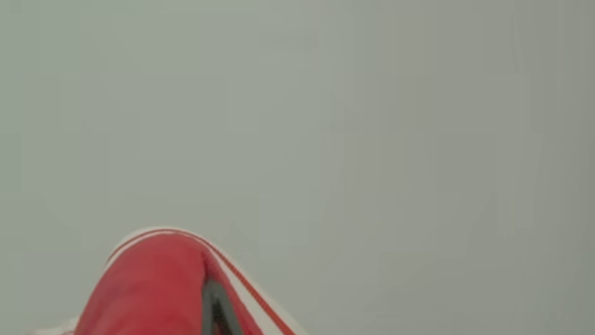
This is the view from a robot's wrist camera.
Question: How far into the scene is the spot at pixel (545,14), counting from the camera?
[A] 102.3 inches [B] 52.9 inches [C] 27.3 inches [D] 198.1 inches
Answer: C

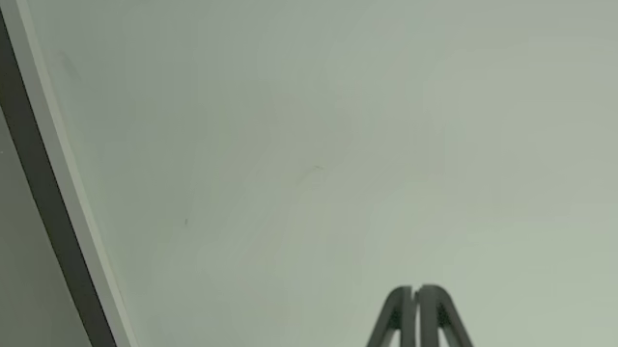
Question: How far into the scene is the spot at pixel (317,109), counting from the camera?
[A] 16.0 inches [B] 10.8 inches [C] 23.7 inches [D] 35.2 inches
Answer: C

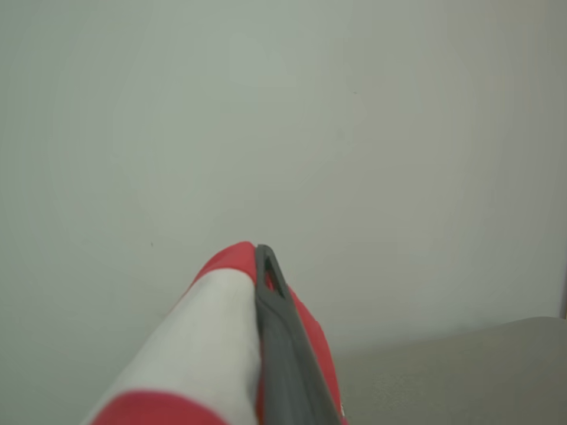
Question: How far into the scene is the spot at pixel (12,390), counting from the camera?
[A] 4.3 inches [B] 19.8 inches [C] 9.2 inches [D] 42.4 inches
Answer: B

